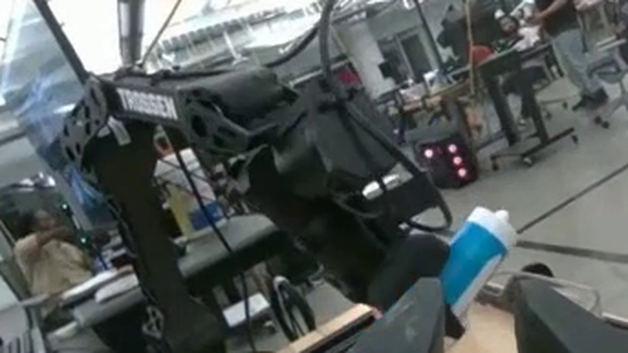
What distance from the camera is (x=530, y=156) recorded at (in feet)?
15.80

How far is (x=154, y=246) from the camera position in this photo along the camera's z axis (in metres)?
0.71

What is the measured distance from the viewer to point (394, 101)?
16.911 ft

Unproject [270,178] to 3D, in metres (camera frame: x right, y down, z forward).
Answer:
(-0.031, 0.002, 0.461)

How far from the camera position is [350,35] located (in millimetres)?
5228

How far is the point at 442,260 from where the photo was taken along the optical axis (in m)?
0.41

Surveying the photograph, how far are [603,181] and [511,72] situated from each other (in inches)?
59.25

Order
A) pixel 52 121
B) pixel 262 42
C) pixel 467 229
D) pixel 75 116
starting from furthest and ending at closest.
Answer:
pixel 262 42
pixel 52 121
pixel 75 116
pixel 467 229

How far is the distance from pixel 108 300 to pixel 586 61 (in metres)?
4.57

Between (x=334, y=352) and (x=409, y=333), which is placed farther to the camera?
(x=334, y=352)

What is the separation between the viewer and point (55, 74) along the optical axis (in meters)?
1.17

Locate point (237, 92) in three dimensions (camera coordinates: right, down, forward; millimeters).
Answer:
(-54, -62, 462)

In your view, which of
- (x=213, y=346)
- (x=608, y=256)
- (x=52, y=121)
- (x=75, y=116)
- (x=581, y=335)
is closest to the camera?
(x=581, y=335)

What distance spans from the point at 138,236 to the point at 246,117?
0.30m

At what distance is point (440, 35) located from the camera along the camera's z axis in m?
5.03

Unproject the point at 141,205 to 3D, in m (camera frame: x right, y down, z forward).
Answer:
(-0.183, 0.033, 0.693)

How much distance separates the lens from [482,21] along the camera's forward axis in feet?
16.00

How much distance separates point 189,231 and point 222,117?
1.11 m

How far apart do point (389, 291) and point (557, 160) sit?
14.814 feet

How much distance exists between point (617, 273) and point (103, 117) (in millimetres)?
2477

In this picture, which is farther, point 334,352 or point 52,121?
point 52,121

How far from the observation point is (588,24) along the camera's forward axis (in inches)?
185.64
